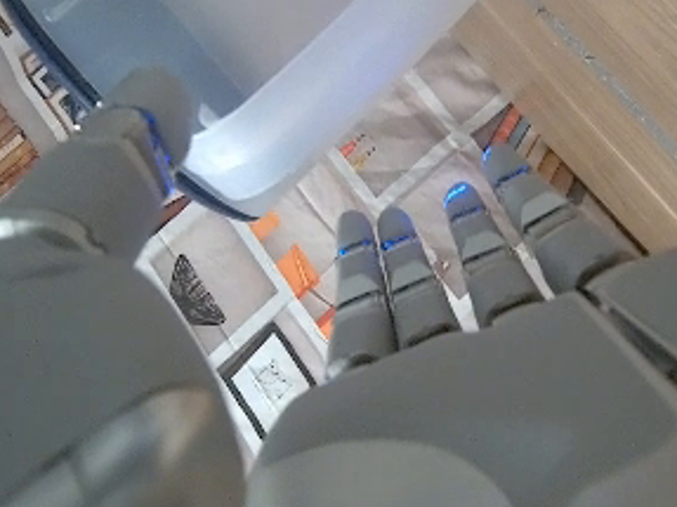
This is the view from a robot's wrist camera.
### The spot at pixel 425,145 — depth?
The depth of the spot at pixel 425,145 is 71.4 cm.

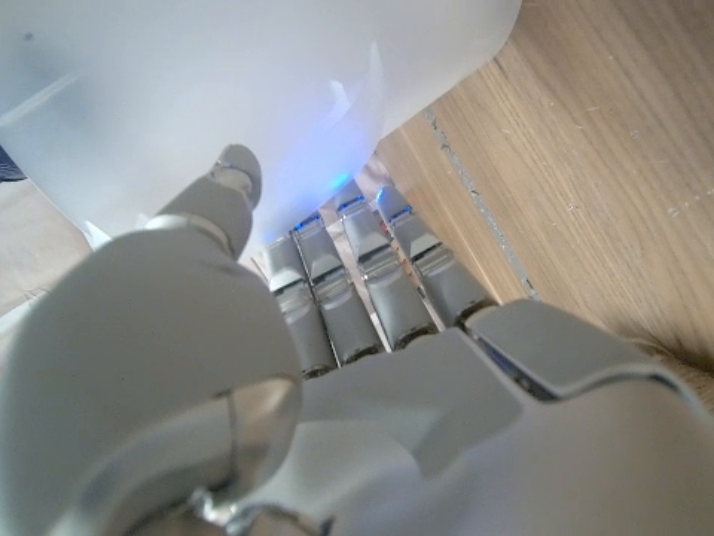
### The spot at pixel 616,246 — depth?
The depth of the spot at pixel 616,246 is 23.2 cm.

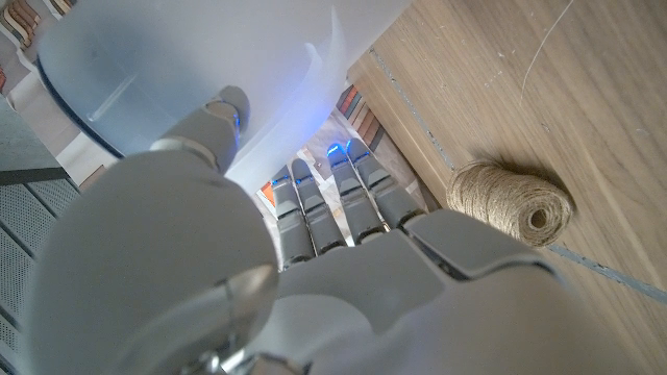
### The spot at pixel 71,172 — depth?
The depth of the spot at pixel 71,172 is 71.1 cm.

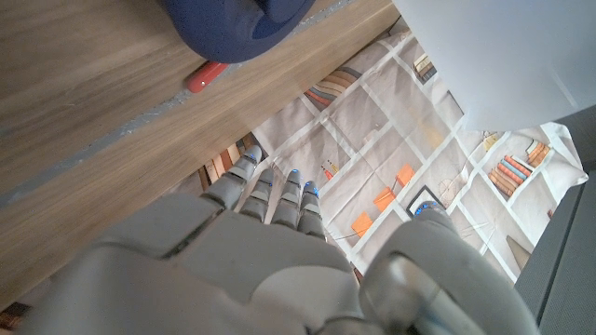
### The spot at pixel 455,219 — depth?
The depth of the spot at pixel 455,219 is 62.3 cm.

